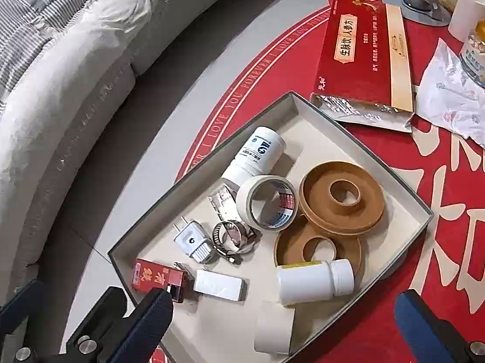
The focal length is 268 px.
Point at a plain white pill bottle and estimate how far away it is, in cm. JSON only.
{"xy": [314, 281], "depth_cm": 20.8}
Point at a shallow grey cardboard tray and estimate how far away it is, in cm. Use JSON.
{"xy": [371, 160], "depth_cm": 26.1}
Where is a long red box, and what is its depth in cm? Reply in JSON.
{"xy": [362, 52], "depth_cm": 31.0}
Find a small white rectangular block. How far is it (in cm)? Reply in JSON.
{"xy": [219, 285], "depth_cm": 25.5}
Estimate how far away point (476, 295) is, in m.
0.229
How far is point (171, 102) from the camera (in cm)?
91.0
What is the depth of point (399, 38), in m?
0.314
